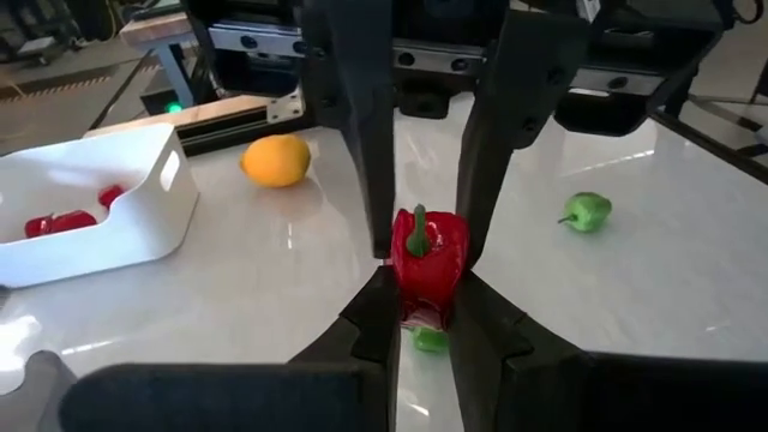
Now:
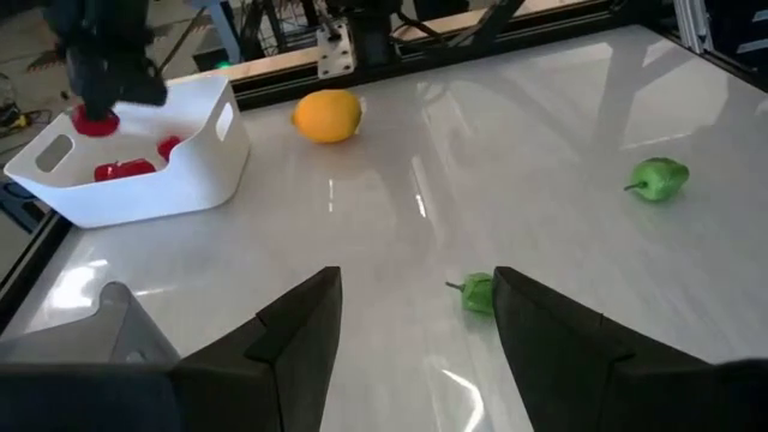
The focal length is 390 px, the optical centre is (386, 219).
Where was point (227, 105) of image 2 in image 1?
[172, 153]
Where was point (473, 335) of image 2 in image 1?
[425, 372]
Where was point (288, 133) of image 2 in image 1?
[238, 178]
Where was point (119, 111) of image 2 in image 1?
[54, 160]
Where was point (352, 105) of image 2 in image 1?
[300, 149]
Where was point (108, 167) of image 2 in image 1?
[41, 221]
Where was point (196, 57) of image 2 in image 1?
[143, 97]
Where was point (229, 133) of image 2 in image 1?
[175, 183]
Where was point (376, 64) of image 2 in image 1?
[324, 108]
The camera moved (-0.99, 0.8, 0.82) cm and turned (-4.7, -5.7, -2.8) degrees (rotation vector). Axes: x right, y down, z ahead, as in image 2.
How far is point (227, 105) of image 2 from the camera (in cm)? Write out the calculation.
Match in image 1: (172, 153)
Lens distortion: small
Corrected for the turn = (172, 153) rotated by (4.7, 5.7, 2.8) degrees = (221, 114)
Parallax in y = 114 - 105 = 9 px, too small to triangulate
Depth ≈ 40.8 cm
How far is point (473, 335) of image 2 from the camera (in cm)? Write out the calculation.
Match in image 1: (425, 372)
Lens distortion: small
Corrected for the turn = (425, 372) rotated by (4.7, 5.7, 2.8) degrees = (456, 341)
Parallax in x = 456 - 473 = -17 px
Pixels from centre = 456 - 386 = 70 px
Depth = (focal length * move right - pixels from centre * move ahead) / parallax = (390 * (-0.99) - 70 * 0.82) / (-17) = (-386.1 - 57.4) / (-17) = -443.5 / (-17) = 26.1 cm
